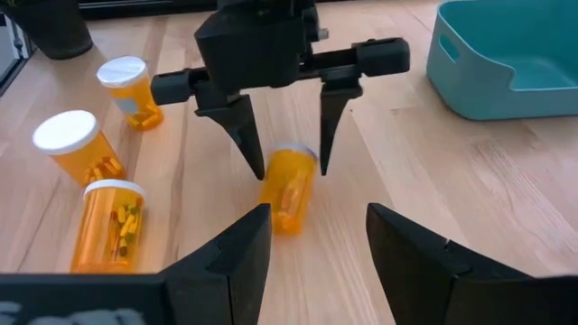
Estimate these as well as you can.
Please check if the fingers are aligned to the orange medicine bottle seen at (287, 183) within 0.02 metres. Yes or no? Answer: no
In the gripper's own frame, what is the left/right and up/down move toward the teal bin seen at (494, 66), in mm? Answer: 175 millimetres right / 46 millimetres up
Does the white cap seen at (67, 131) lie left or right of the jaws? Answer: left
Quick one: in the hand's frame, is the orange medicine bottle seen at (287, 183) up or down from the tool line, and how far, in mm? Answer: 41 millimetres down
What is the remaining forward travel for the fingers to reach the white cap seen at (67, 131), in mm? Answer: 126 millimetres
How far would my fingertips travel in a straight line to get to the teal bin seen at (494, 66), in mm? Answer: 259 millimetres
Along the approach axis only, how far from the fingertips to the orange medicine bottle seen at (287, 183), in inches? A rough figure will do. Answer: 5 inches
